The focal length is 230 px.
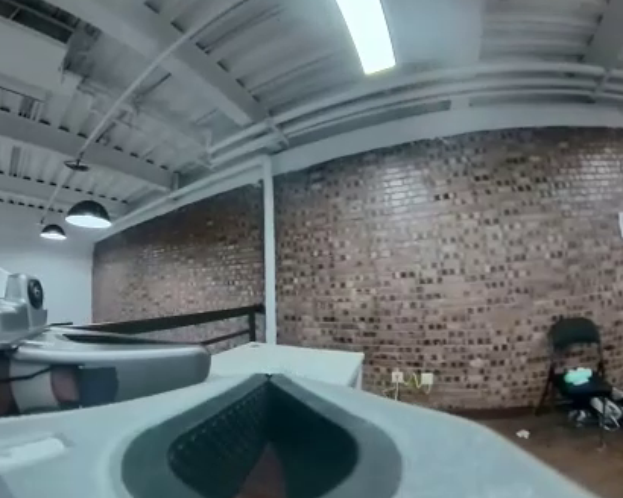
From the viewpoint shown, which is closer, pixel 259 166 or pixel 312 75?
pixel 312 75

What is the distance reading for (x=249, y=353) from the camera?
1292 mm

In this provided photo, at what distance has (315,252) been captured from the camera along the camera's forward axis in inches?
84.42

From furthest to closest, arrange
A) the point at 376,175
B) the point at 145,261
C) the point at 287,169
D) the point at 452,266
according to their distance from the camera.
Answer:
the point at 145,261 > the point at 287,169 > the point at 376,175 > the point at 452,266

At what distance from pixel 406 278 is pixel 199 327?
2409 mm

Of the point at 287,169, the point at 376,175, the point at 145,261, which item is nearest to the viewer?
the point at 376,175

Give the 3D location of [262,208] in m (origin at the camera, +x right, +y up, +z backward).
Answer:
(-0.524, 0.438, -2.414)

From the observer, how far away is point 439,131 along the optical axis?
1.833m

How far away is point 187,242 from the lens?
9.206 ft

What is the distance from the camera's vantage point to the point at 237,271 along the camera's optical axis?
244.2 centimetres

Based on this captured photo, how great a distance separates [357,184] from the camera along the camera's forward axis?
6.796 feet

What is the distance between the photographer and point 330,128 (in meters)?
2.220

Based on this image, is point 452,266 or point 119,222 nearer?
point 452,266

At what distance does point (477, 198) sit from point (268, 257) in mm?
1874

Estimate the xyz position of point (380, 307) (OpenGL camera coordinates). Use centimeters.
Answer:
(57.9, -47.7, -187.2)

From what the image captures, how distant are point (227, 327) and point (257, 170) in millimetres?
1834

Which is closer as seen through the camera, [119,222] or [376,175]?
[376,175]

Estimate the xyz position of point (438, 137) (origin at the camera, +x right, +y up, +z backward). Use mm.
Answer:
(1126, 963, -1837)

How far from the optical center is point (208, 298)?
2562 mm

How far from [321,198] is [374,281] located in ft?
2.977

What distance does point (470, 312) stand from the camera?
1617mm

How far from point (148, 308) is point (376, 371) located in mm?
3402

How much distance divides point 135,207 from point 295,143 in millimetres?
3402
